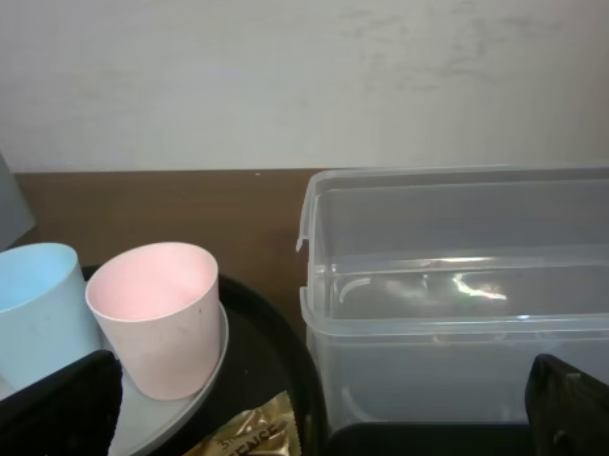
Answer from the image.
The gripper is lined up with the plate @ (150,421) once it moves 0.110 m left and 0.160 m down.
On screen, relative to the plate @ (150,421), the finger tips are higher.
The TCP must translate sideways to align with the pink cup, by 0.116 m left.
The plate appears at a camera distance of 0.272 m.
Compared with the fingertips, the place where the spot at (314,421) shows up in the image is lower.
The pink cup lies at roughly 0.286 m from the camera.
